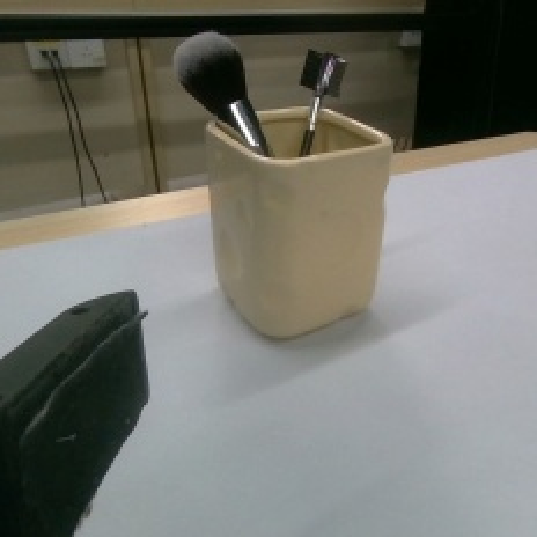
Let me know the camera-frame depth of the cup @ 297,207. Somewhere near 23.7 cm.
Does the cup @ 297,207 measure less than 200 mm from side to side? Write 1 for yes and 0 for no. 1
